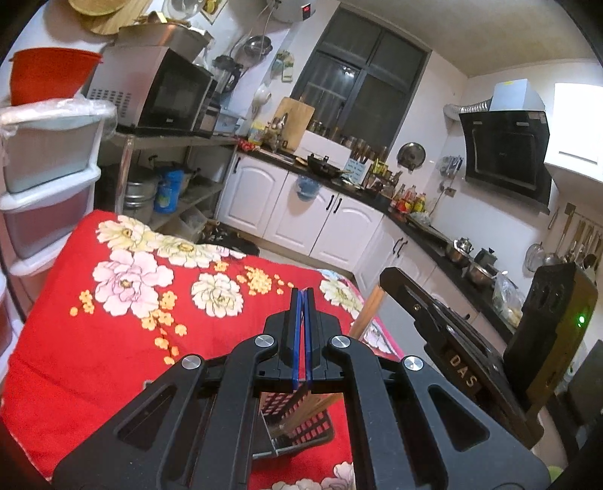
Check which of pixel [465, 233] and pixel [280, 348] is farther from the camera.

Pixel [465, 233] is the more distant one.

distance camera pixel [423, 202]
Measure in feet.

That's 6.4 feet.

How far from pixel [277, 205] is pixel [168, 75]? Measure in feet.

I'd say 4.2 feet.

